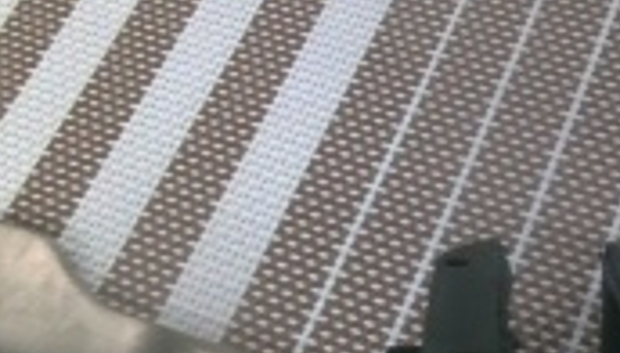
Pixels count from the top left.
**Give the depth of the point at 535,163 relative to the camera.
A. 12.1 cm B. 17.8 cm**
A. 12.1 cm

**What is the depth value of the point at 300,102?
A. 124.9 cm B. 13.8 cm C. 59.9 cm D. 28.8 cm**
B. 13.8 cm

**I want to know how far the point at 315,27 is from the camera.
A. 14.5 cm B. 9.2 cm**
A. 14.5 cm

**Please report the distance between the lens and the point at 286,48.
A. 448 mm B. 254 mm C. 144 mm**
C. 144 mm

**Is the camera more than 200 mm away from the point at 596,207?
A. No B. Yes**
A. No

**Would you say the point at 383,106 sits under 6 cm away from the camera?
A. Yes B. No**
B. No

